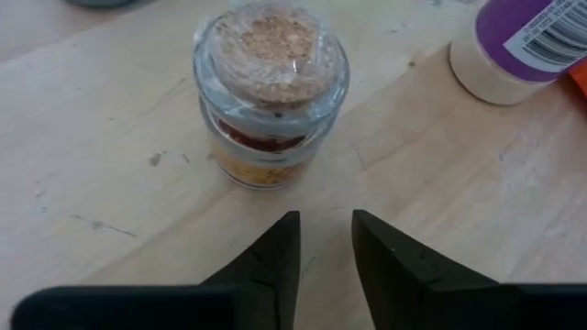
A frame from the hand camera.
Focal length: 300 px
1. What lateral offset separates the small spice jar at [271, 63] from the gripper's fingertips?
Left by 1.5 cm
